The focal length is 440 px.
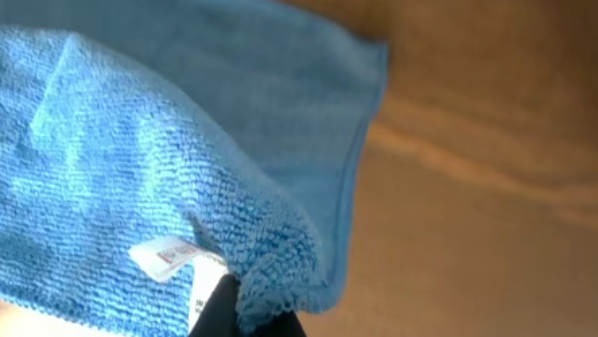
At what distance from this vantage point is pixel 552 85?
0.332 meters

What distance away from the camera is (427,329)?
0.337 metres

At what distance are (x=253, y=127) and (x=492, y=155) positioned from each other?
6.79 inches

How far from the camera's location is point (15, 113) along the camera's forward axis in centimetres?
20.3

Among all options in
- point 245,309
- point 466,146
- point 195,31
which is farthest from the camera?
point 466,146

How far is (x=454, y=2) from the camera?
0.321 metres

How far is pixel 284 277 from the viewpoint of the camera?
0.085 m

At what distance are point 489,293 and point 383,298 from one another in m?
0.077

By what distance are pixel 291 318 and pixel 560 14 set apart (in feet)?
1.129

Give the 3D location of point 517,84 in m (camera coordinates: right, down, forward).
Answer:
(0.155, -0.061, 0.329)

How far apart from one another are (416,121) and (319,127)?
0.070 meters

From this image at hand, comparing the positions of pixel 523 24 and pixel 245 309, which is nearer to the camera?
pixel 245 309

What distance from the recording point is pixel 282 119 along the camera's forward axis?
30.8 cm

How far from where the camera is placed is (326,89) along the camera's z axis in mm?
316

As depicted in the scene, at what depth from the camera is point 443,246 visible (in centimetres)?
33.3

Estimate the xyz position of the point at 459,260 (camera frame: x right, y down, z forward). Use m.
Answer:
(0.115, 0.066, 0.335)

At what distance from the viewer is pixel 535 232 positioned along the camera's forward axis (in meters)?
0.338

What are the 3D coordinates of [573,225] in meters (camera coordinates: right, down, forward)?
(0.195, 0.040, 0.340)

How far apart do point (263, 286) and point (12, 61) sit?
20.2 centimetres

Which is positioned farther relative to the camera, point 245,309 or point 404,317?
point 404,317

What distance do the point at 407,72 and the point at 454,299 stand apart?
0.168 meters

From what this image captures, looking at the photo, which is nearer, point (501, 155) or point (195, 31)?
point (195, 31)

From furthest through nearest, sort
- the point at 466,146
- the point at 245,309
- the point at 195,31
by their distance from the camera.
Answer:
the point at 466,146
the point at 195,31
the point at 245,309
